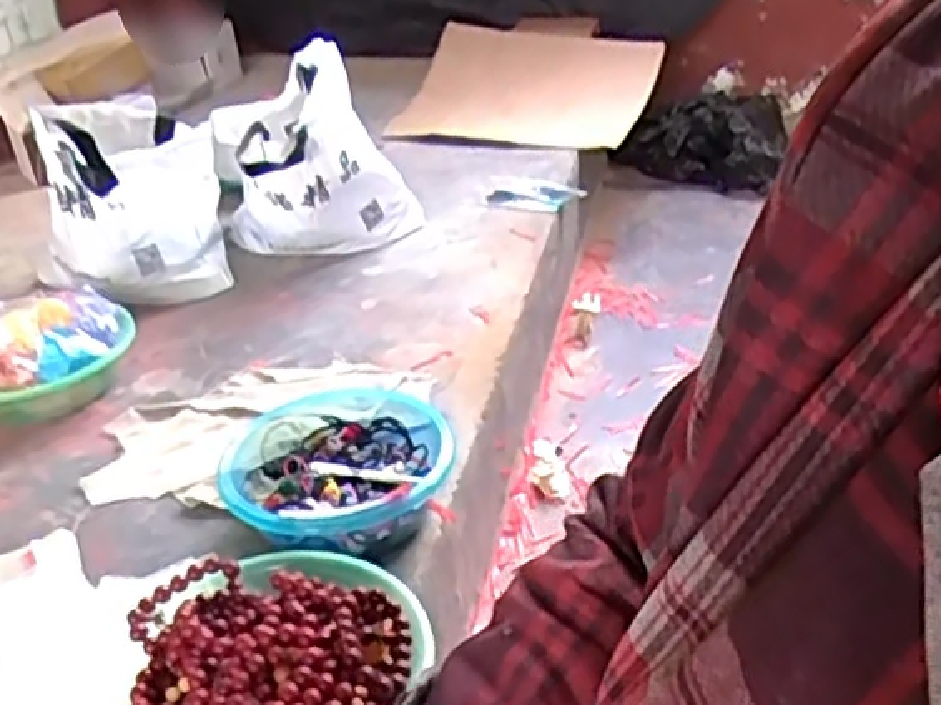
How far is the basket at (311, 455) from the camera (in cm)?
101.5
